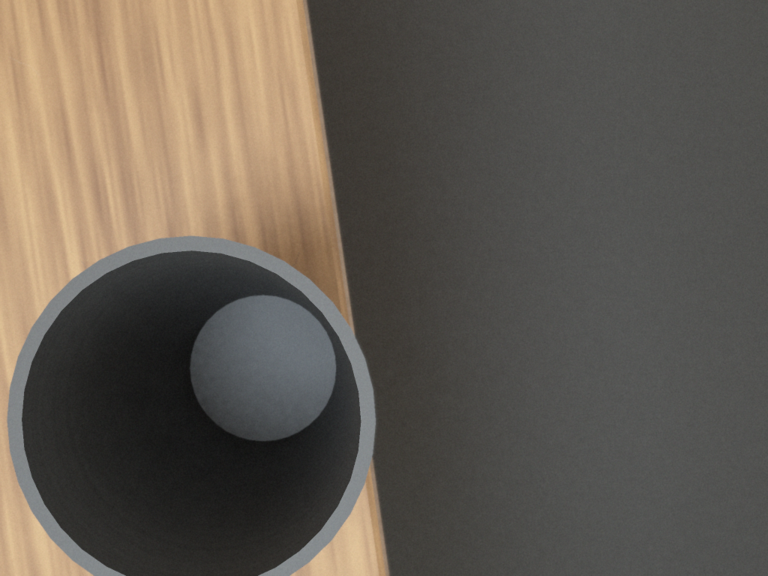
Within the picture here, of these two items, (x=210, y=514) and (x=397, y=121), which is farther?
(x=397, y=121)

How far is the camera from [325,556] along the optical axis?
295 mm

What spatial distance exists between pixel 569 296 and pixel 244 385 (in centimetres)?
75.1

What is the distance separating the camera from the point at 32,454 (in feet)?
0.62

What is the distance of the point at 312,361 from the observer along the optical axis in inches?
11.44

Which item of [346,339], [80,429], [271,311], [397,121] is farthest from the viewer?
[397,121]

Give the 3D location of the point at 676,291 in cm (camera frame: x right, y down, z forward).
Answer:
(32.0, 0.4, 99.9)

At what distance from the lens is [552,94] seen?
3.272ft

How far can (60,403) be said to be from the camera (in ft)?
0.66

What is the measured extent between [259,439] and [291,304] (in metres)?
0.04

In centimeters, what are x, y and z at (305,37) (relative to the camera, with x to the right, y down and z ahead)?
(-2.5, -8.0, 29.4)

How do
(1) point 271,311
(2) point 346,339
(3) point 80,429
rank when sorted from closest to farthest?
(2) point 346,339 < (3) point 80,429 < (1) point 271,311

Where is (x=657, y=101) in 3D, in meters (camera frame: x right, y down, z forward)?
(0.298, -0.203, 0.997)

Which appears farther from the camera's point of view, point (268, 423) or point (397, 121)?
point (397, 121)

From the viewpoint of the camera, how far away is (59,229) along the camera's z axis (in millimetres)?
295

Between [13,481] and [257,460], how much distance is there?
0.09 metres

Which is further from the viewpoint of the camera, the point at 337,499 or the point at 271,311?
the point at 271,311

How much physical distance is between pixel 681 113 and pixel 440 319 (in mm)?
344

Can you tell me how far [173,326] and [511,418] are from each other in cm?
77.8

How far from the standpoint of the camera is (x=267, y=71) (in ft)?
0.96

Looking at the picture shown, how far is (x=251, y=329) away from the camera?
29.0 centimetres

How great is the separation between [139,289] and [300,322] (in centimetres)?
8.5

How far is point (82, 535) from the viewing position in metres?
0.19
